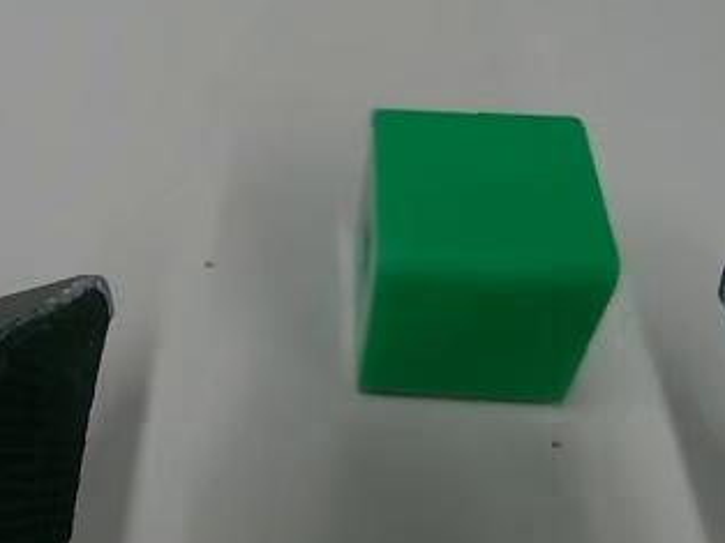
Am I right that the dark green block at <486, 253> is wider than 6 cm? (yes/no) No
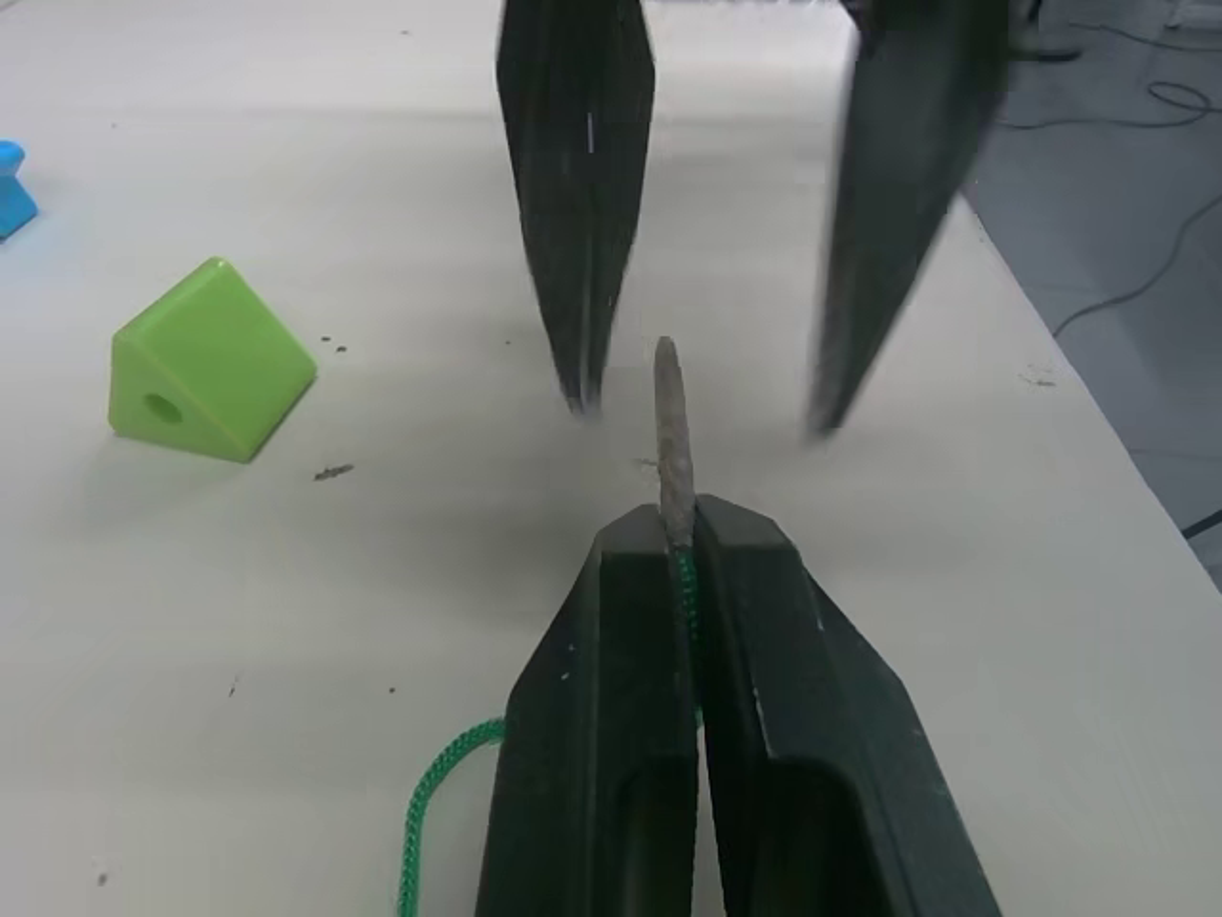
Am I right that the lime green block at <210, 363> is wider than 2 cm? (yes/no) Yes
